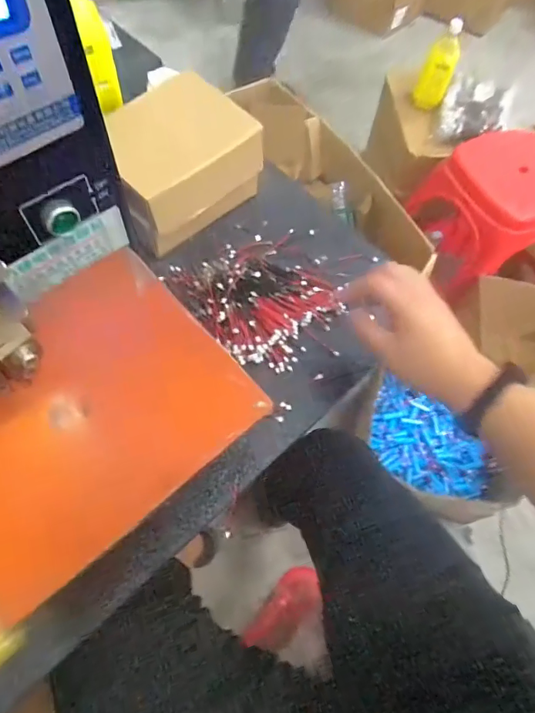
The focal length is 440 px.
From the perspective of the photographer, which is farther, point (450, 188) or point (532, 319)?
point (532, 319)

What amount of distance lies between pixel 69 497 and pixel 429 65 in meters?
1.247

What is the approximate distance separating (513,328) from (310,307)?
95.8cm

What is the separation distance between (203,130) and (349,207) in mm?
674

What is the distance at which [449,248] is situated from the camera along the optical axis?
1.423m

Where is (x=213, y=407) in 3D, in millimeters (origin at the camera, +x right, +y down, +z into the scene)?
(-41, 39, 337)

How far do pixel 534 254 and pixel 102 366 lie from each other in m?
1.258

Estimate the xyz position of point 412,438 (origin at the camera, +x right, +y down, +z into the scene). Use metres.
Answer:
(0.316, 0.179, 0.957)

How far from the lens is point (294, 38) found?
2.076 m

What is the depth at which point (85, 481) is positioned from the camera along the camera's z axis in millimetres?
318

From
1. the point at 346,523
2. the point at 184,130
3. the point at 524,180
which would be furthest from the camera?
the point at 524,180

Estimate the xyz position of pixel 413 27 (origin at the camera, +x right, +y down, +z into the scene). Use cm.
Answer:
(60.5, -136.5, 181.7)

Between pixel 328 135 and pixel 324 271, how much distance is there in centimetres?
67.8

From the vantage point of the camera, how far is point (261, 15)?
54.87 inches

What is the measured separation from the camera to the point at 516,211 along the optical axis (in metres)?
1.028

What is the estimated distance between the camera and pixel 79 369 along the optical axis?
338mm

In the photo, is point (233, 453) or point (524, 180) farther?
point (524, 180)

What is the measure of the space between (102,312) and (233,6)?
2.010m

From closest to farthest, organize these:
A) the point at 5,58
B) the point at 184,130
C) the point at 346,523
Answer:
the point at 5,58 < the point at 184,130 < the point at 346,523

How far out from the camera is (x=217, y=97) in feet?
1.568

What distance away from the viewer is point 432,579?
0.534 metres

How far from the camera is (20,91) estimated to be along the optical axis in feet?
0.941
